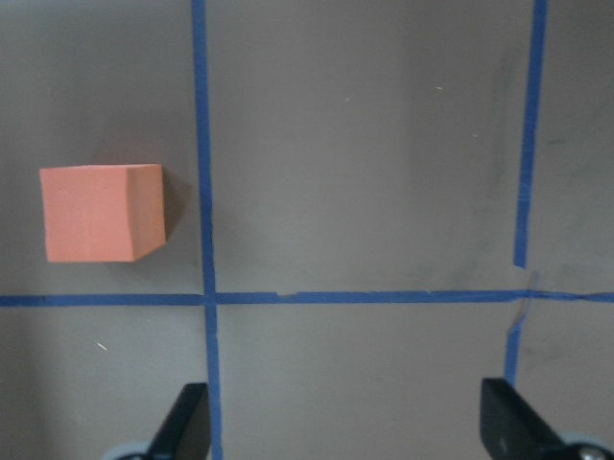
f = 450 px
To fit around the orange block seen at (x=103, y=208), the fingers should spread 0.080 metres.
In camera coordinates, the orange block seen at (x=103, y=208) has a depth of 0.291 metres.
